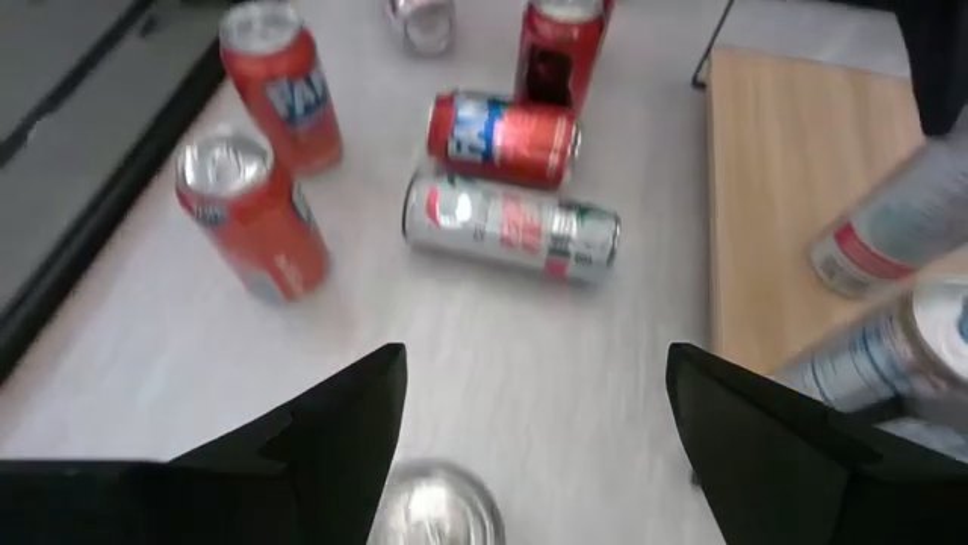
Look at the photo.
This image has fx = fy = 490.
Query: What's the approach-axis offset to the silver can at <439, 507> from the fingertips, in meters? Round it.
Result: 0.05 meters
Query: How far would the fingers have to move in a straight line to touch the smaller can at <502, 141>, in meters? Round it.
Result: 0.30 meters
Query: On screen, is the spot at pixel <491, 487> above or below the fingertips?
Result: Below
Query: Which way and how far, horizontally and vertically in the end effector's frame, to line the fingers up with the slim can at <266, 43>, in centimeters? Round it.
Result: 16 centimeters left, 9 centimeters up
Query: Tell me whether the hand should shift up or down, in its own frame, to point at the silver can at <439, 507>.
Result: Down
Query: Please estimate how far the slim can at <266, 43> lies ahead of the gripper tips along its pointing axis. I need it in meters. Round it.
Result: 0.27 meters
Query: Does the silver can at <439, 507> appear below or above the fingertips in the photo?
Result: Below
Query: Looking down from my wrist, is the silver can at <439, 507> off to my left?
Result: Yes
